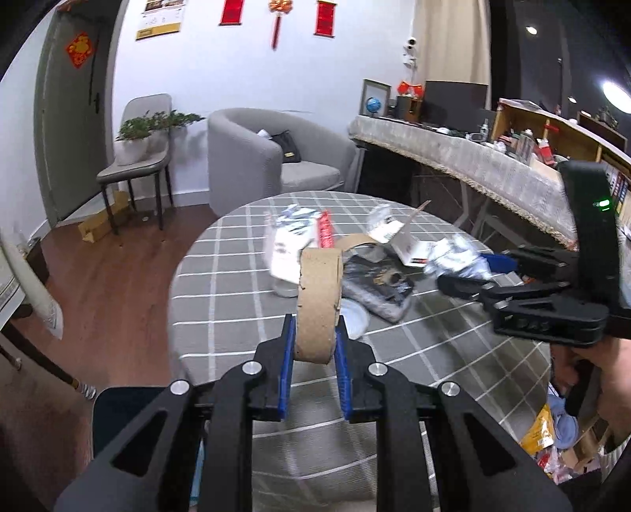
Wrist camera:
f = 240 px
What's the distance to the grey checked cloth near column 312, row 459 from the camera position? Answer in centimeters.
That's 10.6cm.
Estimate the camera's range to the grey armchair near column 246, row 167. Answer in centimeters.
90.0cm.
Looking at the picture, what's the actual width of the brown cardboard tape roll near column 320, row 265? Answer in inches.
I'd say 0.7in.
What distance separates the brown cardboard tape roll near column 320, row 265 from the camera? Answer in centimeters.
Its depth is about 11.4cm.
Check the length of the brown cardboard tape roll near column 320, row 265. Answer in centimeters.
It's 5.5cm long.
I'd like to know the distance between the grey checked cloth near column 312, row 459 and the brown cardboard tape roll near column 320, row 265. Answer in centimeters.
About 11.4cm.
